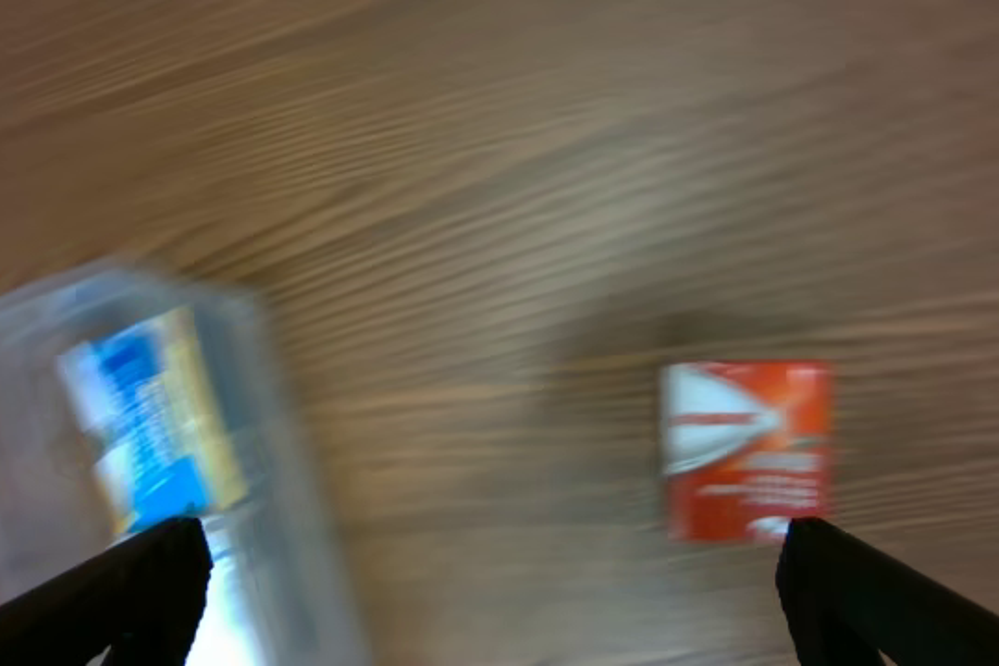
How far forward must the end effector still travel before its fingertips draw level with the container at [12, 456]? (in cm) Reply in plain English.
Still 24.7 centimetres.
Align with the red box at [746, 424]: left or right? Reply in plain English.
Should be right.
Where along the depth axis is the red box at [746, 424], counting from the camera? (in cm) Reply in plain English.
Approximately 25.5 centimetres.
Say whether the arm needs to shift left or right to align with the container at [12, 456]. Reply in plain English.
Should be left.
